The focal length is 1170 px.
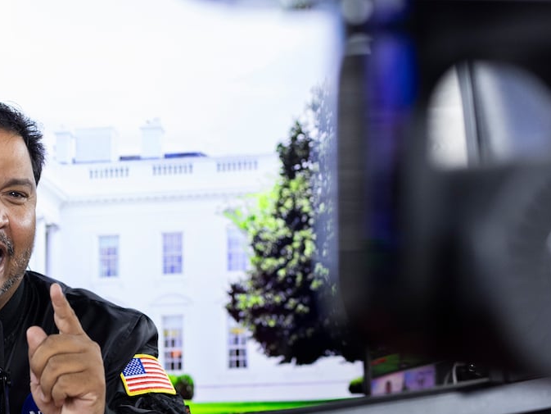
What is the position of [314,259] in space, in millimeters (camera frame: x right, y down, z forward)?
(124, 166, 3807)

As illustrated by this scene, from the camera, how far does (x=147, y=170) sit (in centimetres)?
372

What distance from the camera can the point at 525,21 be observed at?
0.58 meters

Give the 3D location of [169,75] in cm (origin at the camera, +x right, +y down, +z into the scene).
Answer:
(-33, -42, 370)

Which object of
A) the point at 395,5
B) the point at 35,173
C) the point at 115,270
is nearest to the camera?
the point at 395,5

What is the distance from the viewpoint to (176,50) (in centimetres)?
370

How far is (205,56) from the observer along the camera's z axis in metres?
3.72

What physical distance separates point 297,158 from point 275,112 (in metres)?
0.16

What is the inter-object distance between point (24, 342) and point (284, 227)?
1750mm

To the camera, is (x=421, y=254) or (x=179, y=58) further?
(x=179, y=58)

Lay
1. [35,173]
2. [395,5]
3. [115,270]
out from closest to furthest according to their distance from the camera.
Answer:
[395,5] → [35,173] → [115,270]

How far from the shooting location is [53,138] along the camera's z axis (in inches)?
142

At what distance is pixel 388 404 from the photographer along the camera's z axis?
3.70ft

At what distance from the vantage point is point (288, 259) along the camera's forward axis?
382cm

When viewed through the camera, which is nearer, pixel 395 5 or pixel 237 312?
pixel 395 5

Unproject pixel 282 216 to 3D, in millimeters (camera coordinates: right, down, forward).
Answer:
(22, 28, 3799)

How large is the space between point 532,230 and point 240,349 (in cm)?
324

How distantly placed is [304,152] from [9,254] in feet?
5.78

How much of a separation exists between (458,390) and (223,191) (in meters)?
2.63

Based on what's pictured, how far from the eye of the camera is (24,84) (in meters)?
3.54

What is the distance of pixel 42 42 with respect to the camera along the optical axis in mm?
3557

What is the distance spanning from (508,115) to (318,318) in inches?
126

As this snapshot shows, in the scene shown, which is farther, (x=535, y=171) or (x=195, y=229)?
(x=195, y=229)
